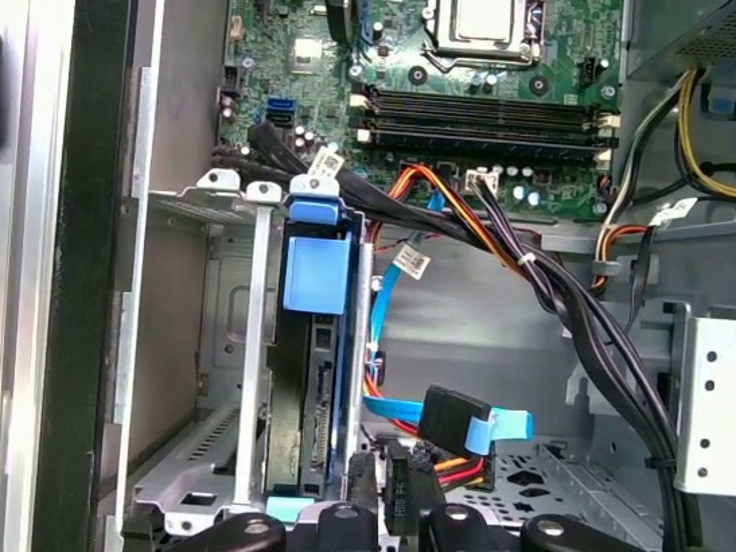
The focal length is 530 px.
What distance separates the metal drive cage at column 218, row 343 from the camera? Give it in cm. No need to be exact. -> 34 cm
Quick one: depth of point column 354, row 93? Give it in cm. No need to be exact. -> 32 cm
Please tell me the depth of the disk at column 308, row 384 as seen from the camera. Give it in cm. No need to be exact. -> 19 cm
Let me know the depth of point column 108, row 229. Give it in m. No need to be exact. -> 0.17 m
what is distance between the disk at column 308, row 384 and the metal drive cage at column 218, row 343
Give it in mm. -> 165 mm
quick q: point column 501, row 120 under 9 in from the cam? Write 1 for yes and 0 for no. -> 0
